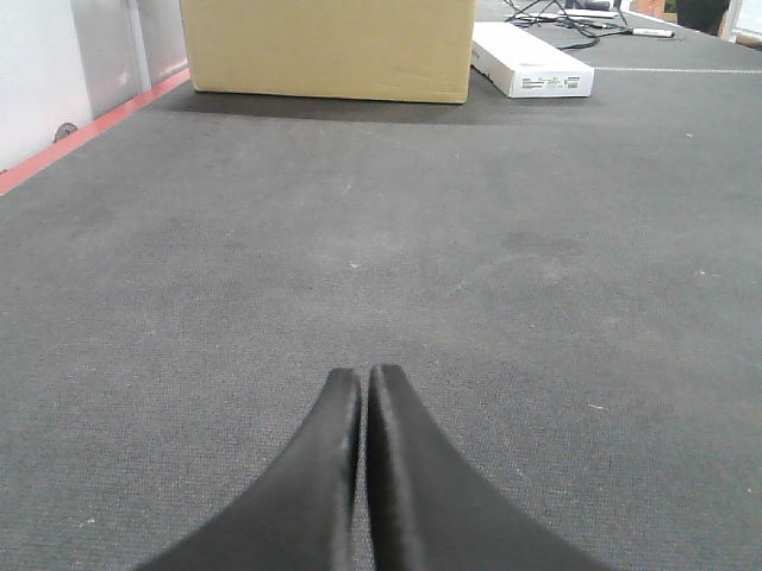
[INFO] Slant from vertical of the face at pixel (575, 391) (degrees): 90
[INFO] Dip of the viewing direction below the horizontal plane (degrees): 31
